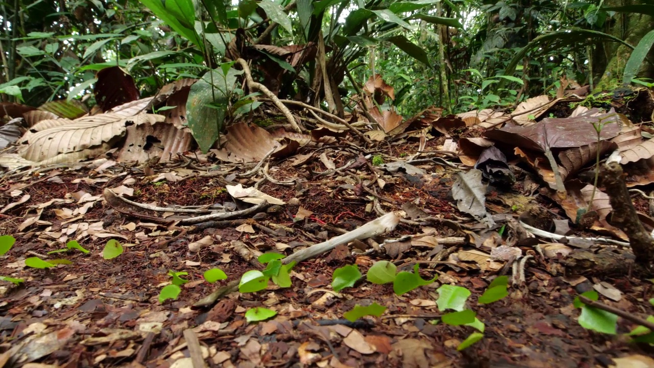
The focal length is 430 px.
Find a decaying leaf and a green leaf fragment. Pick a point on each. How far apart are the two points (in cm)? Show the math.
Decaying leaf: at (471, 196), depth: about 35.5 cm
Green leaf fragment: at (364, 312), depth: about 21.6 cm
Gap in the image plane: about 11.6 cm
Depth gap = 35.5 - 21.6 = 13.9 cm
Straight-line distance = sqrt(gap in the image plane^2 + depth gap^2) = sqrt(11.6^2 + 13.9^2) = 18.1 cm
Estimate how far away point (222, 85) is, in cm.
50.7
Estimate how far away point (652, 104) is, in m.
0.485
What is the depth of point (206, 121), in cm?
49.7
